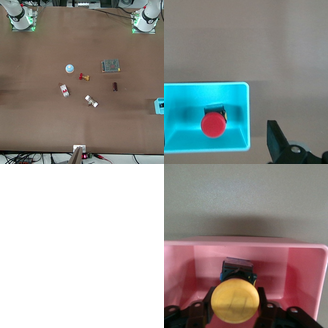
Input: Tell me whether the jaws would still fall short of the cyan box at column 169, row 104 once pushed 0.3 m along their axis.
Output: Nope.
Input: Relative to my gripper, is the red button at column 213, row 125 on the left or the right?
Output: Left.
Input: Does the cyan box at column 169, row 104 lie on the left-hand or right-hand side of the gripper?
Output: Left.
